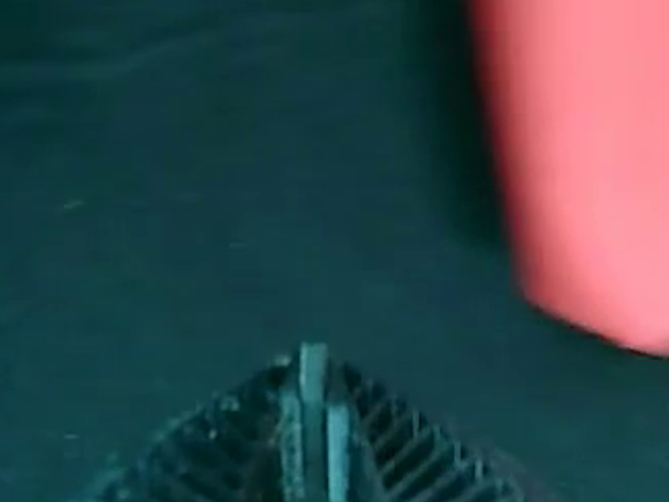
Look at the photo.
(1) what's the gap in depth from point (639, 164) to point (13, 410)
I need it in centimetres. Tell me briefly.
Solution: My estimate is 4.6 cm.
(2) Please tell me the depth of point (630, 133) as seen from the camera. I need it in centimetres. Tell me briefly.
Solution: Point (630, 133) sits about 19.2 cm away.
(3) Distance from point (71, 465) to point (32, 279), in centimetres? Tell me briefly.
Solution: Straight line: 4.7 cm.
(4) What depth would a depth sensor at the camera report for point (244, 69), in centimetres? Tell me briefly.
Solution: About 22.1 cm from the camera.
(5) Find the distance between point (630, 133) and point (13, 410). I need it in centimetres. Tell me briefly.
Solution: 16.1 cm
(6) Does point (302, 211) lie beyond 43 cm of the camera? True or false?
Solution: false
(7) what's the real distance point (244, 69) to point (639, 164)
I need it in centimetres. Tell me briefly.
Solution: Around 9.3 cm, point to point.
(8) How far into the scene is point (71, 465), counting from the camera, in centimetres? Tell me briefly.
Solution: It's roughly 23.8 cm from the lens.
